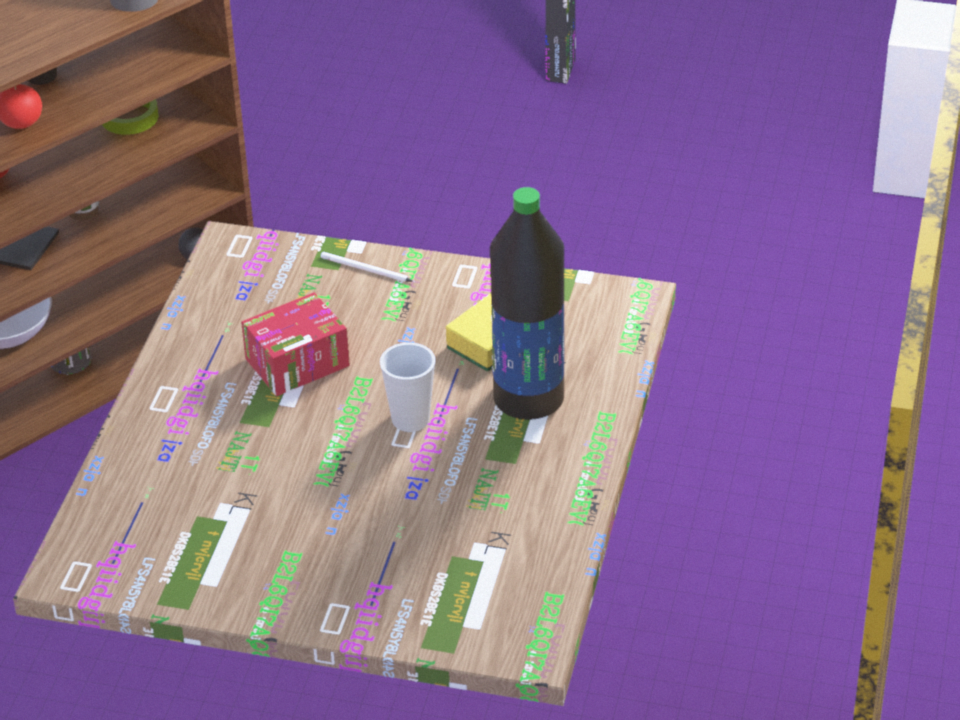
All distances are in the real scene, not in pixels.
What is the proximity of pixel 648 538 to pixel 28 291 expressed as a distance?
3.580ft

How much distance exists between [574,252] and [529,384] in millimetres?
1586

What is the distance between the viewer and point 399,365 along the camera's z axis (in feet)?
9.669

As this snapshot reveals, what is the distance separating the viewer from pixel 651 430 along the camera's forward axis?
13.547 ft

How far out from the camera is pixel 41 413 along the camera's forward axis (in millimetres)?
4179

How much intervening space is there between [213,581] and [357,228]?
6.090 feet

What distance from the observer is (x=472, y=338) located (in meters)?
3.027

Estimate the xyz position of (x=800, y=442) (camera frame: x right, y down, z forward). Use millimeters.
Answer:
(540, 139, 4099)

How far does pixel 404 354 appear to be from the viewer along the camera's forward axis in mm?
2940

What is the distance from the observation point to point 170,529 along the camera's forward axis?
2840mm

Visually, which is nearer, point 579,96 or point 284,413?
point 284,413

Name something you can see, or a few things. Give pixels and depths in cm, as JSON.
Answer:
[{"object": "bottle", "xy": [527, 312], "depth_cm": 285.4}, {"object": "box", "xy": [295, 343], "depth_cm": 298.6}]

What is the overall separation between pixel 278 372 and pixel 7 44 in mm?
1064

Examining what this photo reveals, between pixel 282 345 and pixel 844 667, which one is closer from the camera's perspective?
pixel 282 345

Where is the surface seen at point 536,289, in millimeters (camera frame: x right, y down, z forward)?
(66, -82, 2832)

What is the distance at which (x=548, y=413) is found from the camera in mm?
2969

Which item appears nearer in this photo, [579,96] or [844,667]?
[844,667]

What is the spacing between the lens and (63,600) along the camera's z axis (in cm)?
275.9
